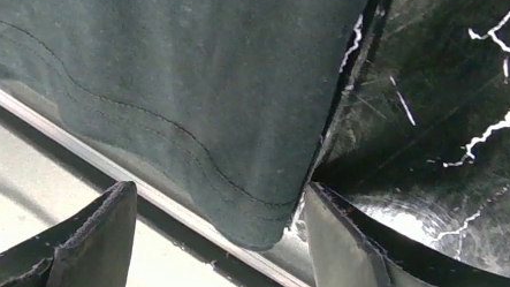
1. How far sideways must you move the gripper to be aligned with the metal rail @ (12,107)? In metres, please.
left by 0.116 metres
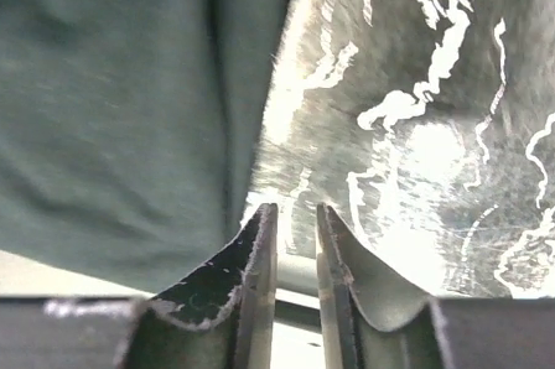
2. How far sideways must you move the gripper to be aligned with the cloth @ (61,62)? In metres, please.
left by 0.096 metres
